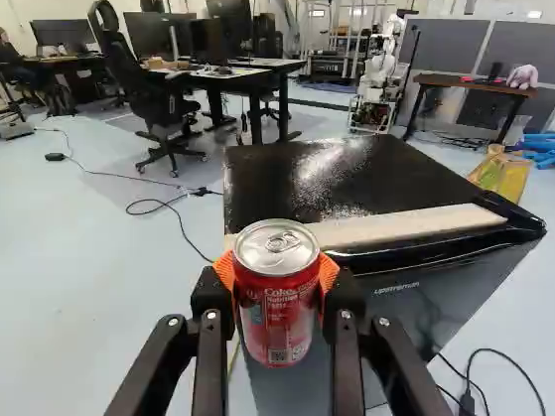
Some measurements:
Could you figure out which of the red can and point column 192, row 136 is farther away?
Point column 192, row 136 is the farther one.

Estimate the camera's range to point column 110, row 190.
Estimated at 194 cm.

